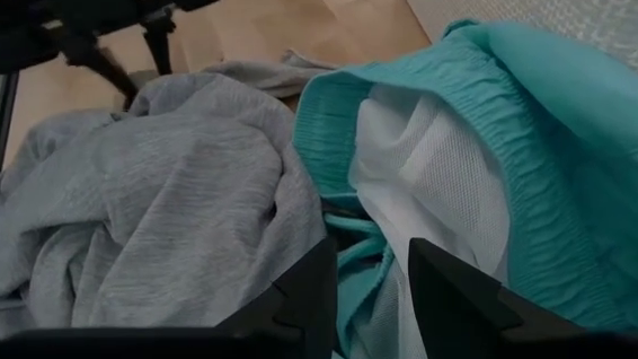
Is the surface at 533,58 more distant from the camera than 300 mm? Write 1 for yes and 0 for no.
0
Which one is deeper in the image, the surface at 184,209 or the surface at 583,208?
the surface at 184,209
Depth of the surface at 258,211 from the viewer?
190 mm
